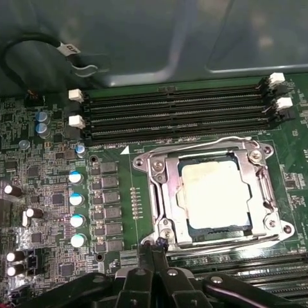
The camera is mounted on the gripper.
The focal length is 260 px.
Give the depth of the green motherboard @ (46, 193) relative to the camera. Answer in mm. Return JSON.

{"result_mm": 177}

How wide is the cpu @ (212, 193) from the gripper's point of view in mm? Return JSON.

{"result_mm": 50}

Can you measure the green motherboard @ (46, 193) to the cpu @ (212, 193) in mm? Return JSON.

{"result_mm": 114}

